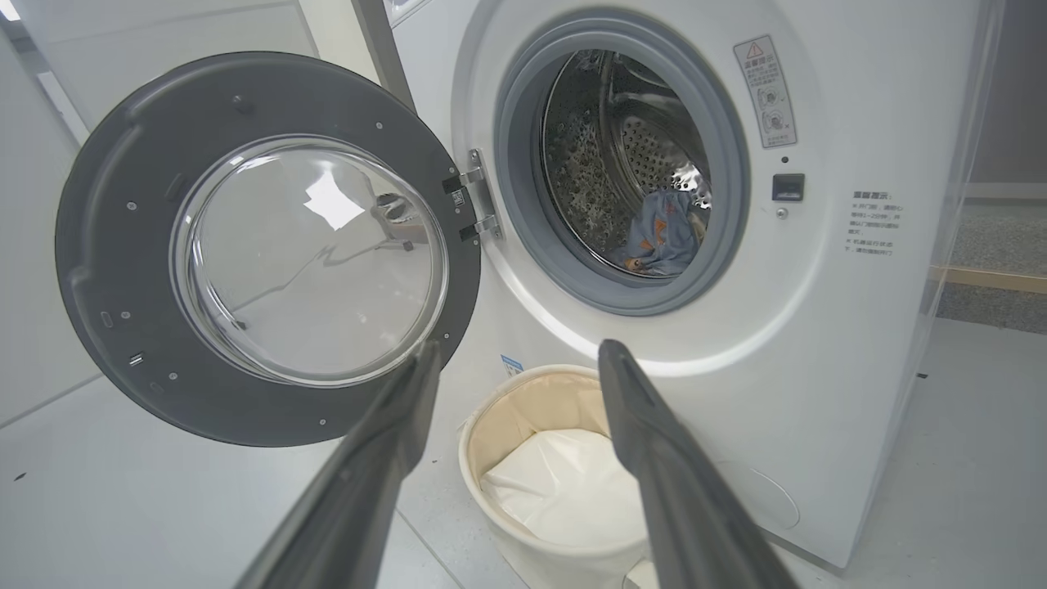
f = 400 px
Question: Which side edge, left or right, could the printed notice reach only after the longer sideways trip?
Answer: left

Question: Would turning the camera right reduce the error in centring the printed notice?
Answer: yes

